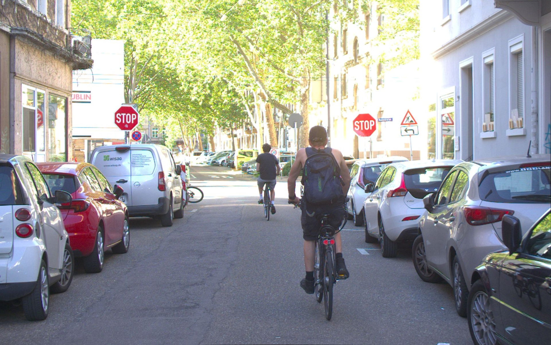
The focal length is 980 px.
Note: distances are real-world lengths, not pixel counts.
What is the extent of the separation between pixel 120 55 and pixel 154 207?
4404cm

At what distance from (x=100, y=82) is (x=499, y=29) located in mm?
42417

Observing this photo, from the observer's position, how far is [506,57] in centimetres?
2321

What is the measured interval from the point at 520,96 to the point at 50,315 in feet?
50.1

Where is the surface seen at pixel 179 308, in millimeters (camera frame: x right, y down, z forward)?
(-923, 1348, 9622)

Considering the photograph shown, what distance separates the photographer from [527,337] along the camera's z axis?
25.7 feet

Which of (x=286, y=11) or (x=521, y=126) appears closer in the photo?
(x=521, y=126)

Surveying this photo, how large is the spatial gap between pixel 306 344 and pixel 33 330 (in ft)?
8.27

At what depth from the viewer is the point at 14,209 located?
29.2 ft

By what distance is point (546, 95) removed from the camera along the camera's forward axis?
19681 mm

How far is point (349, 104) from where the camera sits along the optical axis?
7239 centimetres

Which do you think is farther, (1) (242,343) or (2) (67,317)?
(2) (67,317)

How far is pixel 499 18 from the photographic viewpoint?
75.8ft

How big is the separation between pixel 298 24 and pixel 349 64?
14.4 meters

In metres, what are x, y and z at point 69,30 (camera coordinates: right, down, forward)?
(-6.33, -4.27, 30.46)

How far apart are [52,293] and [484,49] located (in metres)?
18.4

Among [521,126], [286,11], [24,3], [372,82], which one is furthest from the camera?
[372,82]

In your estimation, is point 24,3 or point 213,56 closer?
point 24,3

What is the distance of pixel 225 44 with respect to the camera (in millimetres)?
57298

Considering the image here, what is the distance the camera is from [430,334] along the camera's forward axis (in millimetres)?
8486

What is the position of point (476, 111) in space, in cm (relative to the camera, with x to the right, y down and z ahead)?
(565, -158, 2742)

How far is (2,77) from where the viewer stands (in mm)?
23965

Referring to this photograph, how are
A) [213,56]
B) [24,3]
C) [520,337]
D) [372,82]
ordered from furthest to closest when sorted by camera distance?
[372,82]
[213,56]
[24,3]
[520,337]
